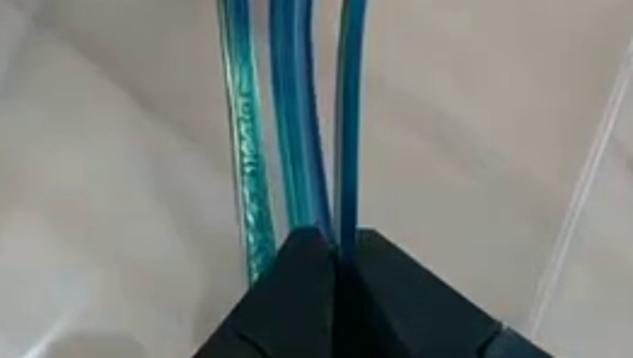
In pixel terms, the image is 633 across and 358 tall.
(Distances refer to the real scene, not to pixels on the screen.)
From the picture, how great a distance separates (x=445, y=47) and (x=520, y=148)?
27 mm

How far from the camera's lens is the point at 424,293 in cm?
8.5

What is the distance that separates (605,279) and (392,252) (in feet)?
0.280

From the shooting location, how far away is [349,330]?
9.3 cm

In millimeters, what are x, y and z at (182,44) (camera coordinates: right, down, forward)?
(-30, -30, 170)

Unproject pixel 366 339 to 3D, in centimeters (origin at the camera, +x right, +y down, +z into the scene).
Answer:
(0.5, 1.8, 8.9)

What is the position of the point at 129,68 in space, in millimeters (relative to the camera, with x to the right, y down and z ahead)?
(-41, -24, 168)

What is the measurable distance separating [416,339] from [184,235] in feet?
0.316

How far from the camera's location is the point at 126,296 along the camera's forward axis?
16.1 centimetres

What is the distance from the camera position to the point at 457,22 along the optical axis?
173 millimetres

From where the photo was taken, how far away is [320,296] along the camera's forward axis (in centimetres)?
8.3

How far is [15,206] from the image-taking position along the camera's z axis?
0.534ft

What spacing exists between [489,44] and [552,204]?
1.45 inches

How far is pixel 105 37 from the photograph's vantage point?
16.9 cm

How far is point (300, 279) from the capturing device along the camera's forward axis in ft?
0.286

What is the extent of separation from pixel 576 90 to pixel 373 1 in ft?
0.157

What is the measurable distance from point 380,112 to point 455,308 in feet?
0.302

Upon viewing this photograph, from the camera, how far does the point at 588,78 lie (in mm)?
172

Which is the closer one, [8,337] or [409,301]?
[409,301]

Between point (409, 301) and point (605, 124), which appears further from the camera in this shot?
point (605, 124)

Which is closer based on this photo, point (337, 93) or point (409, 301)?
point (409, 301)
